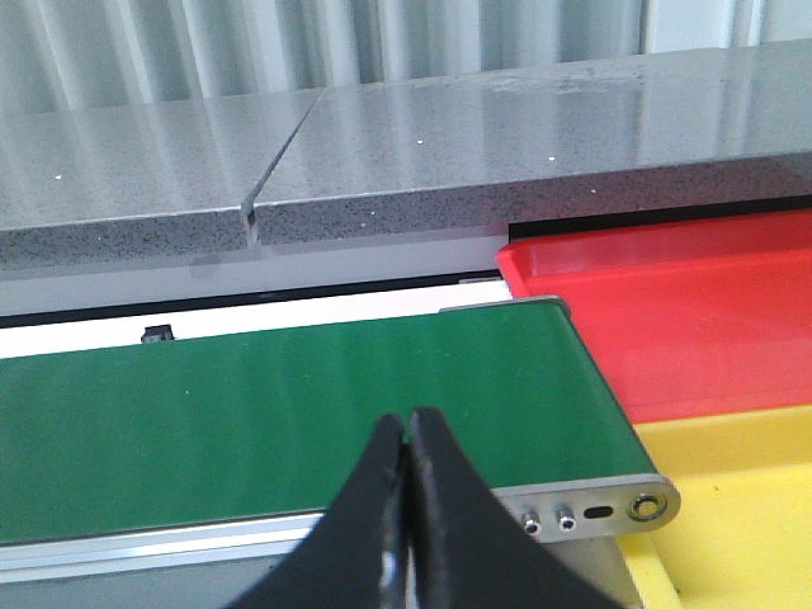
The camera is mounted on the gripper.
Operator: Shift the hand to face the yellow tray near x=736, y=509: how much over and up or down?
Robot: right: 16.3 cm, then down: 14.3 cm
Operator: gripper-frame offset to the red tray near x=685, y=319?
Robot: right: 21.0 cm, then down: 11.8 cm, then forward: 34.4 cm
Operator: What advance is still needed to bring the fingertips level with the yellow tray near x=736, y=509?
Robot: 16.1 cm
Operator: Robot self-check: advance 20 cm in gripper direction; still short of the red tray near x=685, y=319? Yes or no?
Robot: yes
